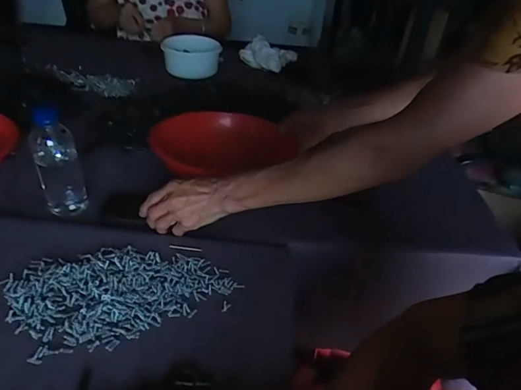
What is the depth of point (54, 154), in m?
0.58
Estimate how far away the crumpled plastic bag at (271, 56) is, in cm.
122.0
